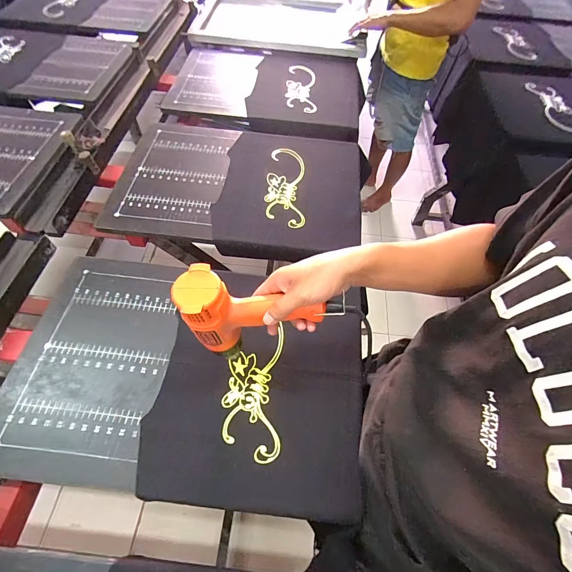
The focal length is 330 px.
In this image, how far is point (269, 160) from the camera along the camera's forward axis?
0.91 m

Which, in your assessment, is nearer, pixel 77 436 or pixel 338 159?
pixel 77 436

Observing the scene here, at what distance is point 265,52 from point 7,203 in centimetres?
101.7

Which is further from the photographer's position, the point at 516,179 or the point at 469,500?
the point at 516,179

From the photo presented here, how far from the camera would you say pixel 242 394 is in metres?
0.56

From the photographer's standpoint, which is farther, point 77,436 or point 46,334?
point 46,334

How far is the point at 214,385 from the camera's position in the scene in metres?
0.57

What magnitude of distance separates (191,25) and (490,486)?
1.80m

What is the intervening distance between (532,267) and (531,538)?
0.19m

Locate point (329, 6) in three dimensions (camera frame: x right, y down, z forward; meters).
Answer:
(0.213, -1.354, 1.593)

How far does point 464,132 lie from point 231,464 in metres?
1.54

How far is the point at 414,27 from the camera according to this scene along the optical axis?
113.0 centimetres

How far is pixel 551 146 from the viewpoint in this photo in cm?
133.3

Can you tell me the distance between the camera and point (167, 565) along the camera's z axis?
1.498 feet

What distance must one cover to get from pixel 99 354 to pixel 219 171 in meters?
0.54

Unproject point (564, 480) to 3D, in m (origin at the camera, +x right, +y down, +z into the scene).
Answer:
(0.173, 0.120, 0.204)

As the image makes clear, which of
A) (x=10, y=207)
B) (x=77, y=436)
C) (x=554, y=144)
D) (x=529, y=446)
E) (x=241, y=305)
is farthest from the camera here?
(x=554, y=144)

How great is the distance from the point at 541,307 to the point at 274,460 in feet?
1.39

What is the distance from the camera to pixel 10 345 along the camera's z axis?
2.038 feet

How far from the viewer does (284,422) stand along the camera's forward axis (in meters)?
0.55

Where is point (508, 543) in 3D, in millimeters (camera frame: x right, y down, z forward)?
(158, 183, 233)

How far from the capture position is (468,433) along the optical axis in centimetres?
29.2

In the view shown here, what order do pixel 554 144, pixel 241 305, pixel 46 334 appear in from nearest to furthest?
pixel 241 305 → pixel 46 334 → pixel 554 144
